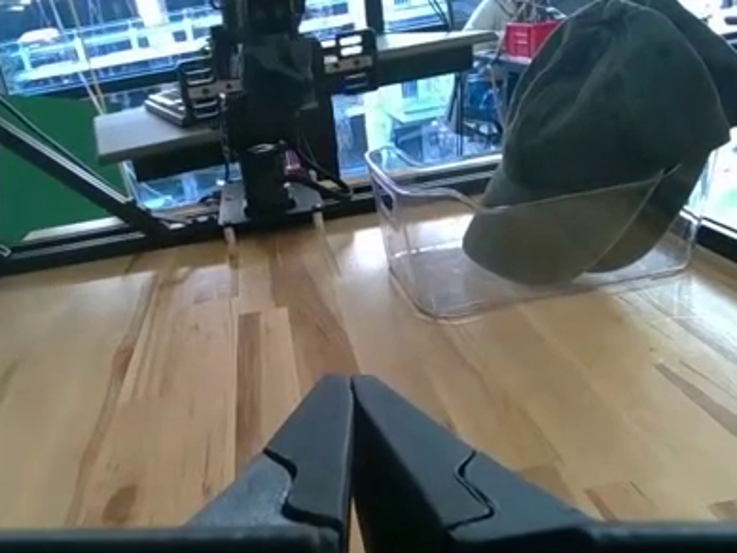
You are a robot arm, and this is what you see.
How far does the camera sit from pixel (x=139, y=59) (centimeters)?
Roughly 332.9 cm.
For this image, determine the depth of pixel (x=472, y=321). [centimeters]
It's about 48.1 cm away.
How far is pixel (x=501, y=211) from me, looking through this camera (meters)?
The camera is 0.478 m from pixel (x=501, y=211).
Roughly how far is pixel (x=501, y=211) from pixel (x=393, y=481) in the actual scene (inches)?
Estimated: 16.5 in.
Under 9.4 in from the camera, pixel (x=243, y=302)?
No.
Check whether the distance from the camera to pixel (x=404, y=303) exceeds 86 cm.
No.
